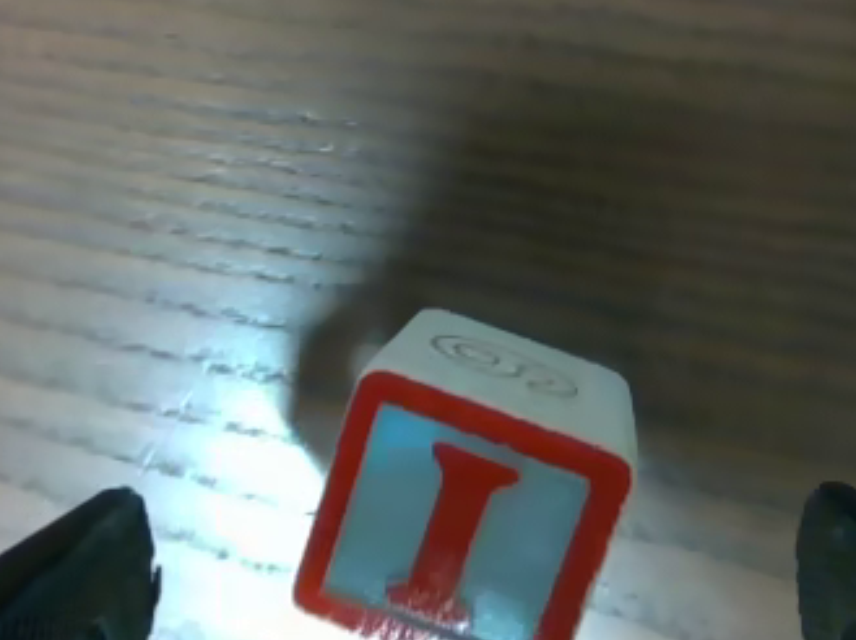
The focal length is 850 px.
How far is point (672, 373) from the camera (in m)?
0.112
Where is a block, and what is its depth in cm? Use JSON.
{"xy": [480, 480], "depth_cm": 8.5}
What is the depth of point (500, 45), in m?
0.111
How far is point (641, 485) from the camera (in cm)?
11.5
